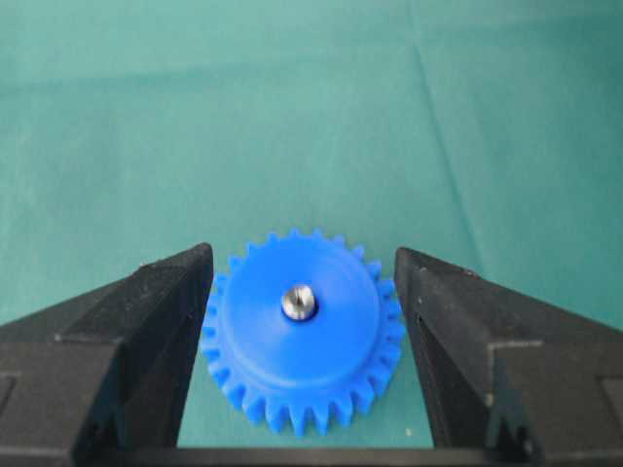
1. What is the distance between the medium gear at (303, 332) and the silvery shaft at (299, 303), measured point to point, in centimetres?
1.1 cm.
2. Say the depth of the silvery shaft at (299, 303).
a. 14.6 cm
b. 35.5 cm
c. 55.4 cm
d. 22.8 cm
d. 22.8 cm
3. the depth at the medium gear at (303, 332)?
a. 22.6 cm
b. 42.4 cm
a. 22.6 cm
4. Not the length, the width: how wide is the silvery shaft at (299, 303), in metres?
0.012 m.
